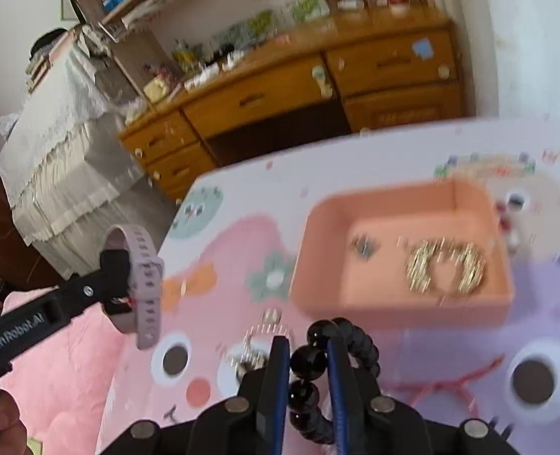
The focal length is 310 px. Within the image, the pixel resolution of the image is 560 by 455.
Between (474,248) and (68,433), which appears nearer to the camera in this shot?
(474,248)

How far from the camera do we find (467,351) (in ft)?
0.63

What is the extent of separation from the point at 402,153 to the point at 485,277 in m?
0.21

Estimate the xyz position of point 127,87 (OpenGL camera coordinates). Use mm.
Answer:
(-684, 637, -1158)

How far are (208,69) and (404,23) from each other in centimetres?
61.0

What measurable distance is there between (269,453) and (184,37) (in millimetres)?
1565

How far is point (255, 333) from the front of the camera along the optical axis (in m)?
0.30

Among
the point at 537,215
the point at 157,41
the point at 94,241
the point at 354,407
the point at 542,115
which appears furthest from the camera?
the point at 94,241

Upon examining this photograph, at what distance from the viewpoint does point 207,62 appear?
1072mm

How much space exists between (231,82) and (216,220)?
22.00 inches

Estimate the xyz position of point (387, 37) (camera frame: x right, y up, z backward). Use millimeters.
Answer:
(248, 478, -625)

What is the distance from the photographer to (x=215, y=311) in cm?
33.9

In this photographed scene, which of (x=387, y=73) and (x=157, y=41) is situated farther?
(x=157, y=41)

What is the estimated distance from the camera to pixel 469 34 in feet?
1.56

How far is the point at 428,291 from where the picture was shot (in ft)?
0.77

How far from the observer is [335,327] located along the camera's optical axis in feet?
0.41

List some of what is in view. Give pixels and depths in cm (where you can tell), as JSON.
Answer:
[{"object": "pearl necklace", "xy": [251, 351]}, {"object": "black bead bracelet", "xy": [312, 363]}, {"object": "cartoon-print table cover", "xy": [559, 321], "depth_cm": 16.4}, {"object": "small brooch", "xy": [363, 247], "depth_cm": 30.1}, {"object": "peach tray", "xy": [322, 245], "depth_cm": 30.5}, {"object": "gold chain", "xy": [445, 268]}]

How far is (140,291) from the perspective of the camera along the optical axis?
6.59 inches
